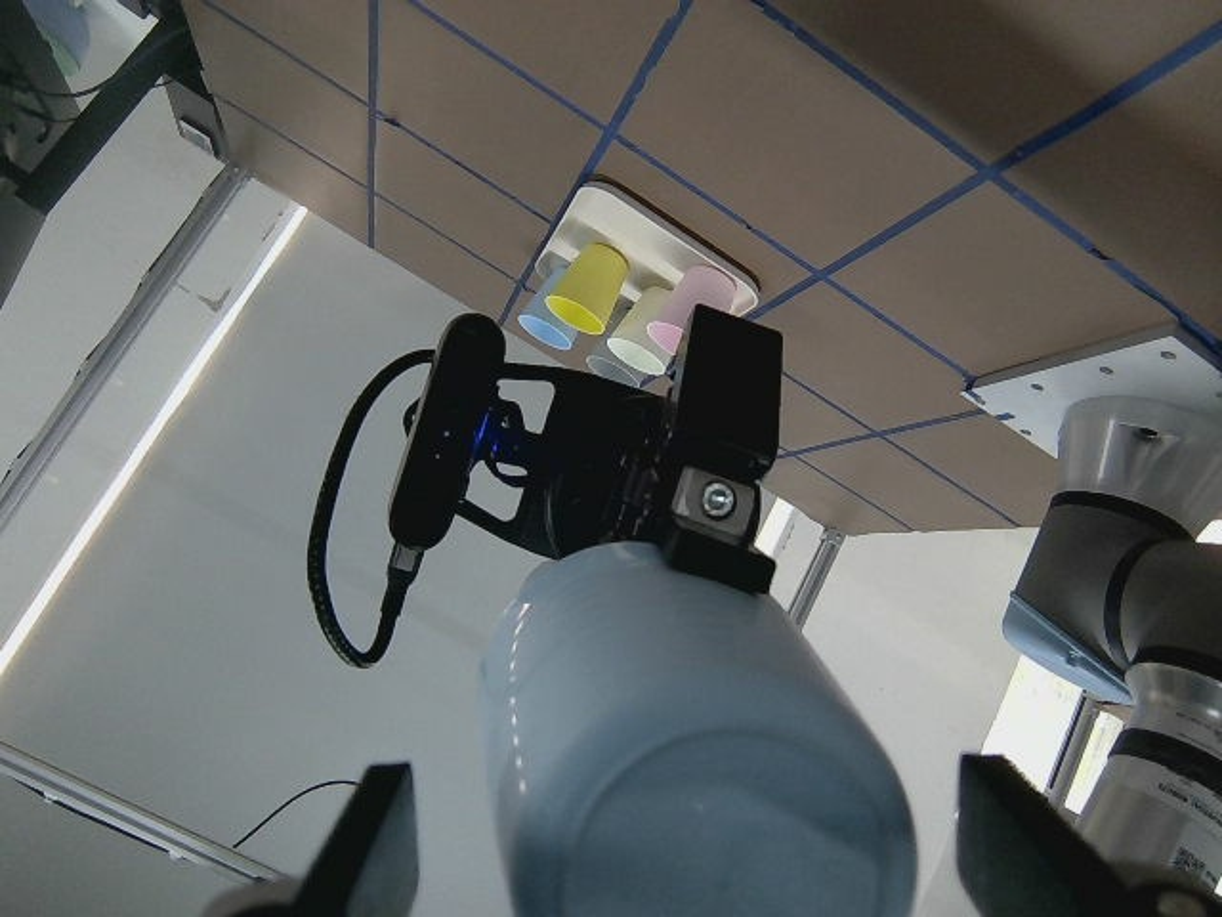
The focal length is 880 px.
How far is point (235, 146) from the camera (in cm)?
132.4
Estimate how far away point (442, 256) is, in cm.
132.6
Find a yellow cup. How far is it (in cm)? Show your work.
Position in the image: (583, 297)
Edge pixels: (569, 325), (608, 246)
Apparent span = √((608 - 569)² + (325 - 246)²) = 88 px
Physical span ≈ 10.1 cm
Depth = focal length · physical span / apparent span = 880 · 10.1 / 88 = 101.0 cm
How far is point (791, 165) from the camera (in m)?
0.720
